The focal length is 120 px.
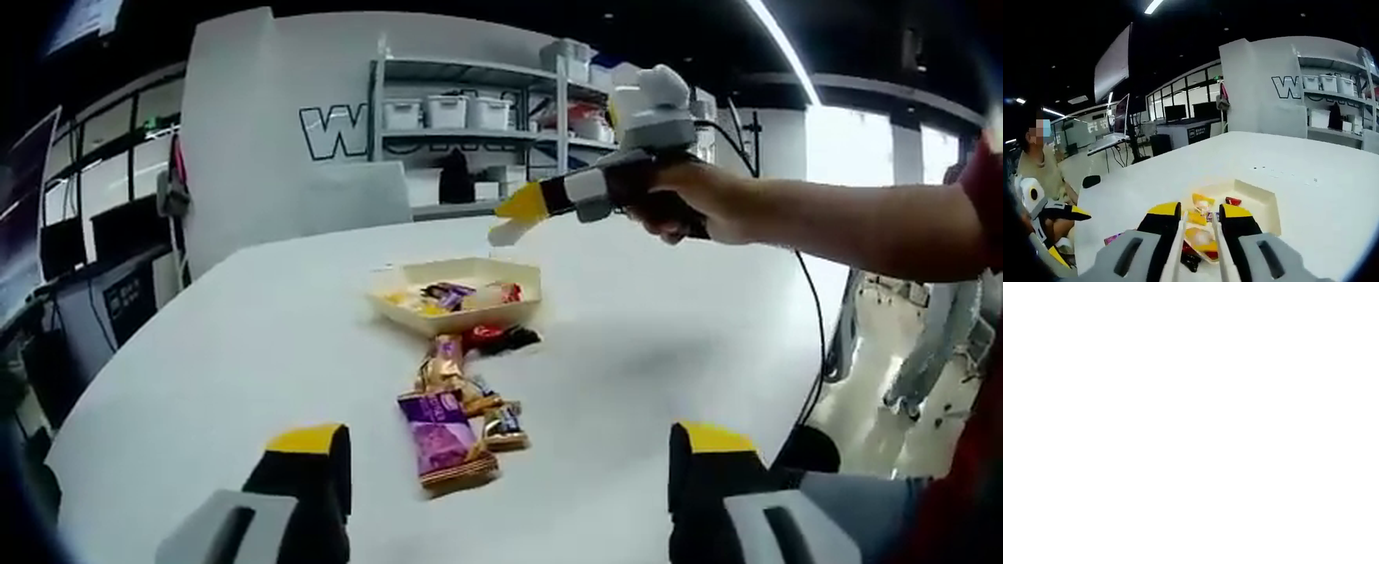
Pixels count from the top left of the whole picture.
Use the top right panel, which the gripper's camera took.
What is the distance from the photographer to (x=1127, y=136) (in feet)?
2.071

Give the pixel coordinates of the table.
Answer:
(1332, 193)

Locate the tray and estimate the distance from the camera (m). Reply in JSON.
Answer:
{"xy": [1262, 205], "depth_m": 0.214}

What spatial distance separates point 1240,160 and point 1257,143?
27.7cm

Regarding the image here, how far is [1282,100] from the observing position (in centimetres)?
184.8

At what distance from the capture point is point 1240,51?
203.1 centimetres

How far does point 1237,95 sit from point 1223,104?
0.363m

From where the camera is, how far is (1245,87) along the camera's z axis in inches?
87.82

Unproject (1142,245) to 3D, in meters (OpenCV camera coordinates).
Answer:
(-0.026, 0.052, 0.043)

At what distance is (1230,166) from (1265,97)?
2.306 m

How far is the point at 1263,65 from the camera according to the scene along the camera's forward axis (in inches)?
73.90

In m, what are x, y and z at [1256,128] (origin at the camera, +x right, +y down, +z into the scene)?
(1.335, -0.267, 2.284)

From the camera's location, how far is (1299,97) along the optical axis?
1.564 meters

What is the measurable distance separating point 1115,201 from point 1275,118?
260.3 centimetres

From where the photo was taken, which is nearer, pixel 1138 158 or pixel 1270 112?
pixel 1138 158

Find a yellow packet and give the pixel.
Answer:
(1200, 236)

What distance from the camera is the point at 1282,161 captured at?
399mm

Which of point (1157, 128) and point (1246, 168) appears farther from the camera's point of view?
point (1157, 128)

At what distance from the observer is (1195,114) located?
12.701ft

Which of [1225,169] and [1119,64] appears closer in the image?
[1225,169]
